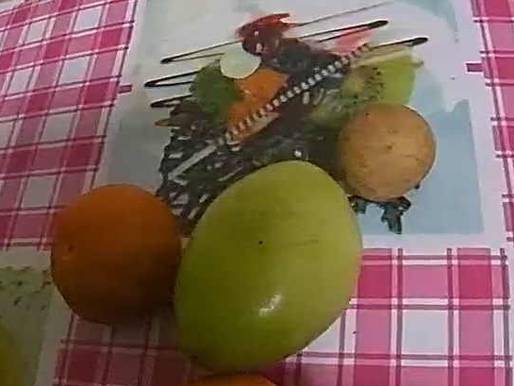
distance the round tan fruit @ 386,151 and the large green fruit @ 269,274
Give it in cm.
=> 4.7 cm
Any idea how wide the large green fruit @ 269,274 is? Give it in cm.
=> 4.9 cm
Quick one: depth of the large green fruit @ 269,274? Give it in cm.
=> 11.5 cm
